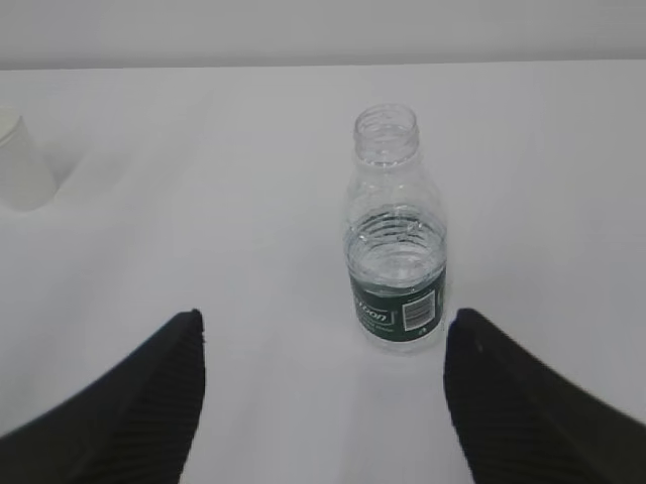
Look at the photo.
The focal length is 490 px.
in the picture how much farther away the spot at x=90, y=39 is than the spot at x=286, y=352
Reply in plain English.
Around 315 mm, I think.
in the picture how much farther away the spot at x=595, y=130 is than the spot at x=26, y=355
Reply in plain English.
Around 71 mm, I think.
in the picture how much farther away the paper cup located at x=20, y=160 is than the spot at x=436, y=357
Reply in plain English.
Around 125 mm, I think.
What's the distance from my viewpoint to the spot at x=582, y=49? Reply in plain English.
Depth: 524 mm.
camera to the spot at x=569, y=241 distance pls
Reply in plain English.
Estimated at 370 mm.
